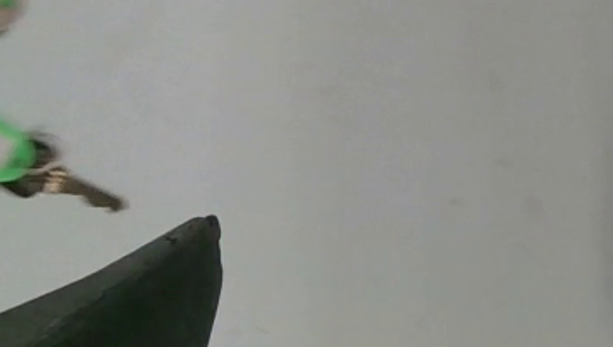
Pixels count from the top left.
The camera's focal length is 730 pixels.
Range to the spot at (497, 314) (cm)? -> 42.5 centimeters.
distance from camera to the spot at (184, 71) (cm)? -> 36.0 centimeters.
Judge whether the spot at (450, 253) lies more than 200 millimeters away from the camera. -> Yes.
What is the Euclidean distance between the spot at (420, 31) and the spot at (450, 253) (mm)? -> 134 millimeters.
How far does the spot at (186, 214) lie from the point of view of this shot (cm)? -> 35.0 centimeters.
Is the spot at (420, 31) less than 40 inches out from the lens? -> Yes.
